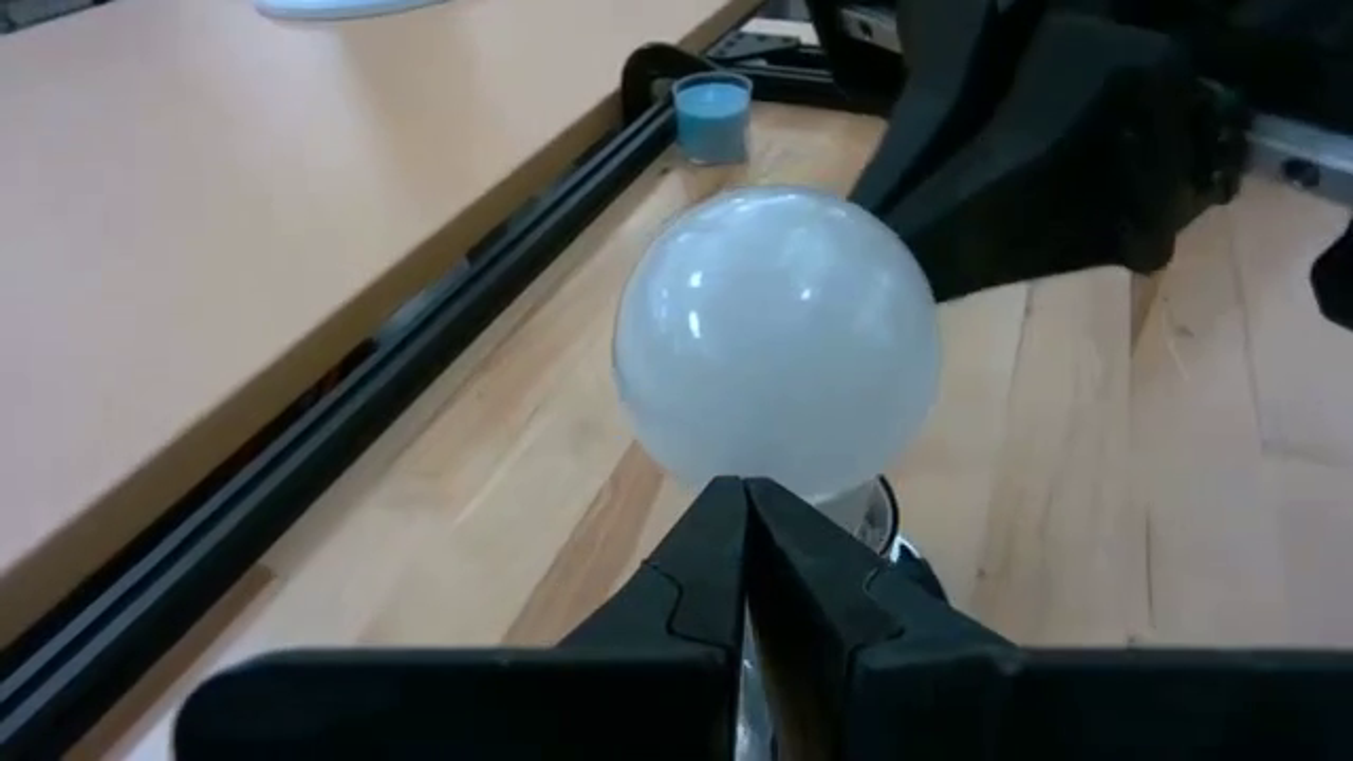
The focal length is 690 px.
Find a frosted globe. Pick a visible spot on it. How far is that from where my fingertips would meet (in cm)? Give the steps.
Where the fingertips would meet: at (745, 506), depth ≈ 11.0 cm
Frosted globe: at (776, 347), depth ≈ 11.3 cm
Ahead = object depth − fingertip depth = 11.3 − 11.0 = 0.3 cm
Right of the fingertips ≈ 0.5 cm
Down from the fingertips ≈ -2.5 cm
Straight-line distance = √(ahead² + right² + down²) = √(0.3² + 0.5² + (-2.5)²) = 2.6 cm
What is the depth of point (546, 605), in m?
0.234
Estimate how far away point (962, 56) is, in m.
0.147
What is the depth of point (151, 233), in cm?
41.9
